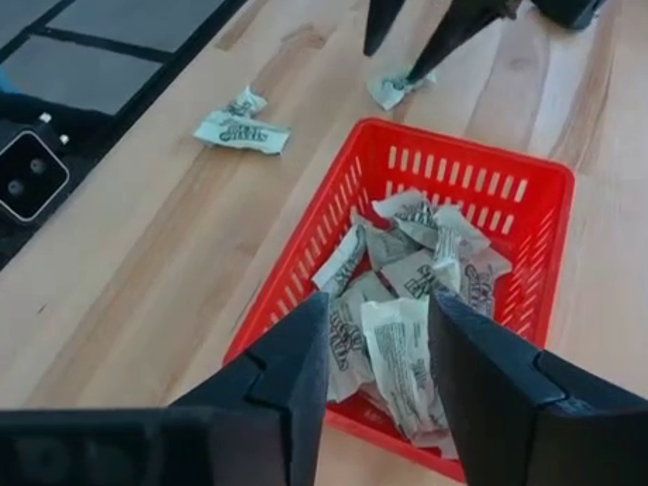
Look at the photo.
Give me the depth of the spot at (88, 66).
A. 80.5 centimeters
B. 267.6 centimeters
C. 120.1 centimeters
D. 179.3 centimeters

D. 179.3 centimeters

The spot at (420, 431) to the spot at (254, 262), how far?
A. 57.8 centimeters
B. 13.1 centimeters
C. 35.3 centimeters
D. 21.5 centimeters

B. 13.1 centimeters

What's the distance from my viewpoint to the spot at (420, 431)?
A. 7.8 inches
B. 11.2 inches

A. 7.8 inches

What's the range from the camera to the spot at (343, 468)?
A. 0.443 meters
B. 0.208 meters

B. 0.208 meters

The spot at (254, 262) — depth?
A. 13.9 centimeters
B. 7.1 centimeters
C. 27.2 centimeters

C. 27.2 centimeters

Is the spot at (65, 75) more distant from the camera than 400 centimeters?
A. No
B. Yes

A. No

